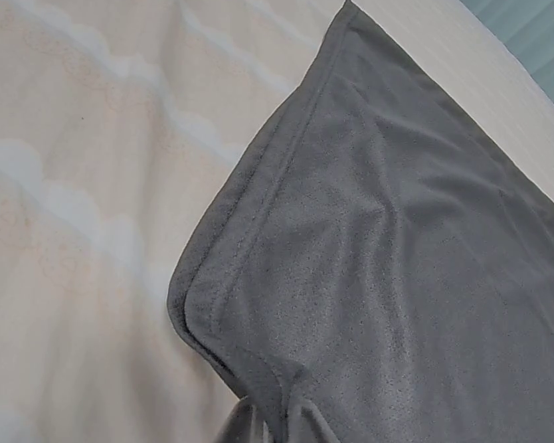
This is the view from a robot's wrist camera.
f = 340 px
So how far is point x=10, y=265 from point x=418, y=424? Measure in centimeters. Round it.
18 centimeters.
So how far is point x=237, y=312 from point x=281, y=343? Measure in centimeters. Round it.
2 centimeters.
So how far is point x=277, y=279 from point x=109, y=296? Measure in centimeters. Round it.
7 centimeters.
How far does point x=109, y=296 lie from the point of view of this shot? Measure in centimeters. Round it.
11 centimeters.
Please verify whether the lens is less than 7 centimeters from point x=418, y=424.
No.
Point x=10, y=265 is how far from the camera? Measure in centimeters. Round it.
10 centimeters.
